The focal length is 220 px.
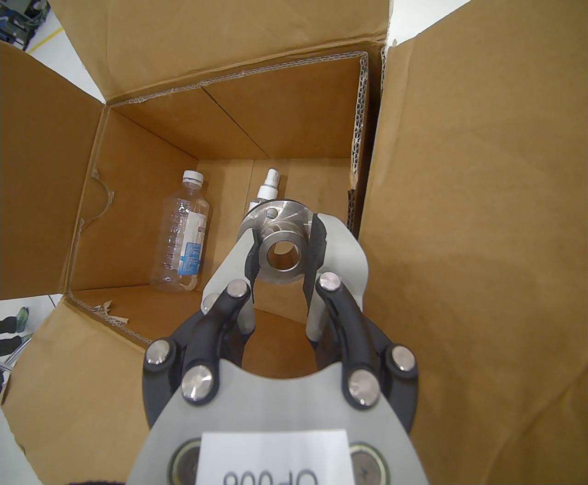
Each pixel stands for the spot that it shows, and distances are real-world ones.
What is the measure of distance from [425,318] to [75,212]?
1.094 ft

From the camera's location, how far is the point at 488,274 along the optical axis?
76 millimetres

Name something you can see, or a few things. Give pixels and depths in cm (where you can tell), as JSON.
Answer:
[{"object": "white spray bottle", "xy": [268, 183], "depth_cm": 30.4}, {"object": "clear plastic bottle", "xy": [183, 234]}]

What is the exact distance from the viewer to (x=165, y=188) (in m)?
0.331

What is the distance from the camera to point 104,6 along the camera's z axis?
16.6 centimetres

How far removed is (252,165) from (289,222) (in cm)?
24.4

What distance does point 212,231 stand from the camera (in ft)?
1.168

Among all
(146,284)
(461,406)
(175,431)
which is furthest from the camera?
(146,284)

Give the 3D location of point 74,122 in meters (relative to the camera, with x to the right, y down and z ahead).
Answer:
(-0.225, -0.118, 0.219)

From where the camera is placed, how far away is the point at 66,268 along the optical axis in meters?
0.236

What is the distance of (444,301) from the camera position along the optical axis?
0.086 m

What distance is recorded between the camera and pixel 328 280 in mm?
86

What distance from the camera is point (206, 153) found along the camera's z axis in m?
0.348

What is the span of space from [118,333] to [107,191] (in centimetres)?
17.5

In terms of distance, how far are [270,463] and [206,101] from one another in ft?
0.859

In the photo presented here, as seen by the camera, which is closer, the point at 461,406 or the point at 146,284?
the point at 461,406

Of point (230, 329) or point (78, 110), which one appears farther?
point (78, 110)

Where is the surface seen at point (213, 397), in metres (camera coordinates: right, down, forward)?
(-0.019, 0.042, 0.055)
